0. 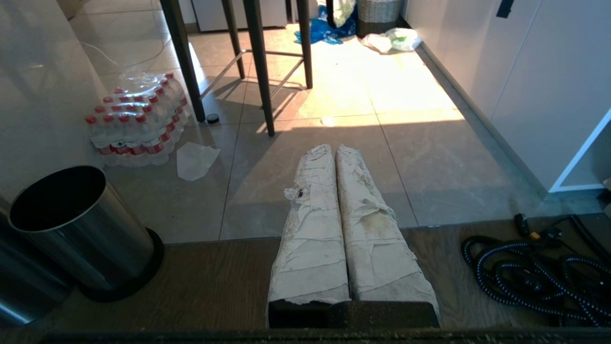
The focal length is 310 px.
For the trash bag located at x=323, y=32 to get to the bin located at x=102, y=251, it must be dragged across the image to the left.
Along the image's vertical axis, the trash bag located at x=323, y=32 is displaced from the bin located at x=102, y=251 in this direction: up.
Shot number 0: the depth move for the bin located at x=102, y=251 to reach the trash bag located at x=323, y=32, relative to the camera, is farther
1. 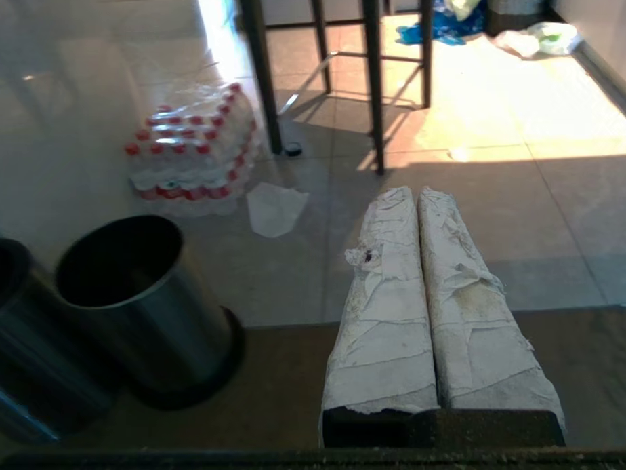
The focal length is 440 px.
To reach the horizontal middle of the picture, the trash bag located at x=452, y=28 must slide left.
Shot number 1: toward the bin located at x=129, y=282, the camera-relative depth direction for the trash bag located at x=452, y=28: closer
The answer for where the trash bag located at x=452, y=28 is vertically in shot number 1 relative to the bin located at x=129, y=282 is up.
